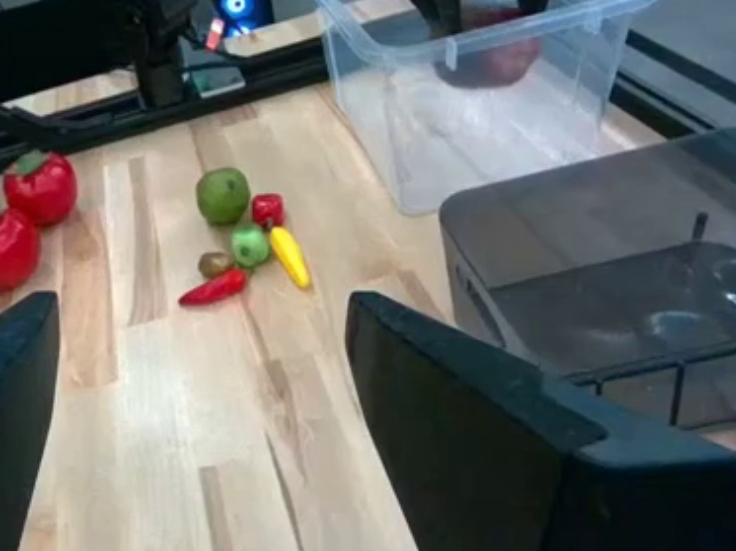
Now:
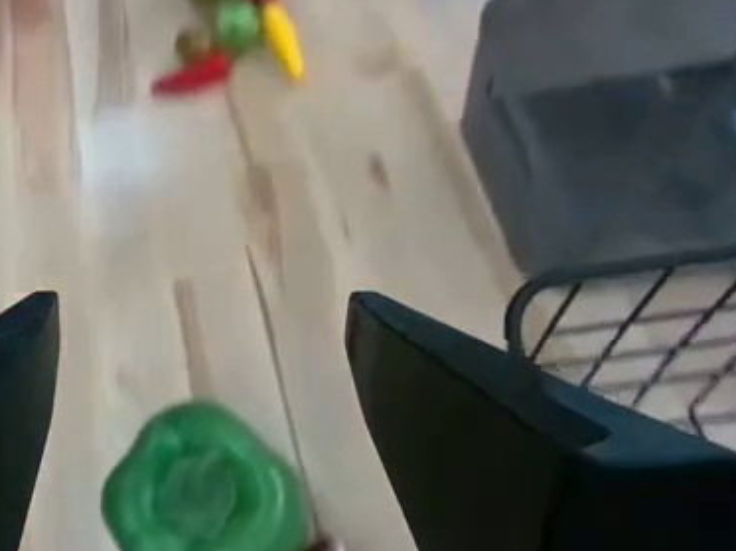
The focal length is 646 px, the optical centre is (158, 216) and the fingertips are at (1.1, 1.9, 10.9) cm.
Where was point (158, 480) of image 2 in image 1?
out of view
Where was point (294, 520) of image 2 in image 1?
out of view
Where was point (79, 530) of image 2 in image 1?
out of view
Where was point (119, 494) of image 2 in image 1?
out of view
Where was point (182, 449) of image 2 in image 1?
out of view
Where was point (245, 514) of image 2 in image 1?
out of view
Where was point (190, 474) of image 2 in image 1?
out of view
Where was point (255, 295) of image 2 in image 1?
[275, 478]
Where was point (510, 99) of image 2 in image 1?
[479, 286]
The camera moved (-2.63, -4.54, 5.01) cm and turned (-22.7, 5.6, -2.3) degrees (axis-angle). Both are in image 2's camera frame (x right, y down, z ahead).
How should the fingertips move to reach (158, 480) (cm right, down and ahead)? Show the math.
Match in image 1: out of view, so can't triangulate
Estimated depth ~ 24.0 cm
Right of the camera = (x - centre x) * depth / focal length = (158 - 158) * 24.0 / 646 = 0.0 cm
Down from the camera = (y - centre y) * depth / focal length = (480 - 216) * 24.0 / 646 = 9.8 cm
Offset = (right, down, depth) - fingertips = (0.0, 9.8, 24.0) - (1.1, 1.9, 10.9) = (-1.1, 7.9, 13.1) cm
Between the fingers? no
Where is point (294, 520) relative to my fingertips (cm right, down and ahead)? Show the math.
Match in image 1: out of view, so can't triangulate
Estimated depth ~ 22.9 cm
Right of the camera = (x - centre x) * depth / focal length = (294 - 158) * 22.9 / 646 = 4.8 cm
Down from the camera = (y - centre y) * depth / focal length = (520 - 216) * 22.9 / 646 = 10.8 cm
Offset = (right, down, depth) - fingertips = (4.8, 10.8, 22.9) - (1.1, 1.9, 10.9) = (3.7, 8.9, 12.0) cm
Between the fingers? no
